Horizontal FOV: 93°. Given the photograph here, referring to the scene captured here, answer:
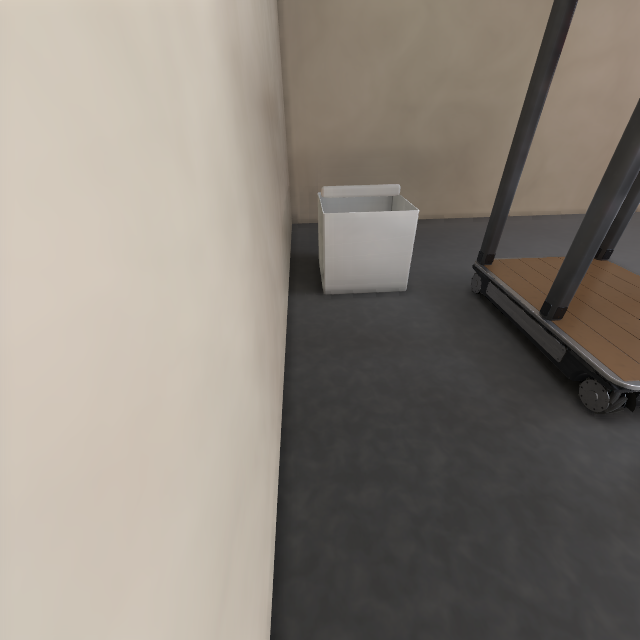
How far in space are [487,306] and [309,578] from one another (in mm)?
1148

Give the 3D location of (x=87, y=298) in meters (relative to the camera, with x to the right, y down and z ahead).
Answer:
(-0.088, -0.008, 0.115)

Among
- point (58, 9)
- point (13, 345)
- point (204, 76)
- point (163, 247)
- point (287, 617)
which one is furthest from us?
point (287, 617)

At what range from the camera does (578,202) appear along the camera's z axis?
7.555 ft

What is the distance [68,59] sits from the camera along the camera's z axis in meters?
0.111

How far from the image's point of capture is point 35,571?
0.291 feet

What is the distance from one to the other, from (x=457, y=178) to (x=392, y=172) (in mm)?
475

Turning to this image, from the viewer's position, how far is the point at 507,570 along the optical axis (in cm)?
54.3

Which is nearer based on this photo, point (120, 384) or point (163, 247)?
point (120, 384)

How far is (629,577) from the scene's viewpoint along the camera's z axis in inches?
20.96

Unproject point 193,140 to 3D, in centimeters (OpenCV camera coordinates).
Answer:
(-9.9, -14.1, 23.9)

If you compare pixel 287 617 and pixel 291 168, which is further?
pixel 291 168

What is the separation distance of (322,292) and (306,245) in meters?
0.607

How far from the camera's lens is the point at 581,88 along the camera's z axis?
1.899 metres

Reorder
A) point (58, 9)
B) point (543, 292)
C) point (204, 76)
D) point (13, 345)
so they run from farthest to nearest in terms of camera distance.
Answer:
point (543, 292), point (204, 76), point (58, 9), point (13, 345)

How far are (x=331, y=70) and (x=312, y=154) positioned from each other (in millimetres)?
448

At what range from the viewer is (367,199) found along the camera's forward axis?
1509mm

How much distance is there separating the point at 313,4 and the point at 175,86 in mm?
2075

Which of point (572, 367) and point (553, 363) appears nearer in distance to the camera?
point (572, 367)

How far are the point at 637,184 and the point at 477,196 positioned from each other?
3.854 ft

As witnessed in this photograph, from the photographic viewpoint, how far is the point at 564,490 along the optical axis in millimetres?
655

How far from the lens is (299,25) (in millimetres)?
1661

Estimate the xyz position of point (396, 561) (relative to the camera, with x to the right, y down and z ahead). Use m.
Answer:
(0.140, 0.442, 0.557)
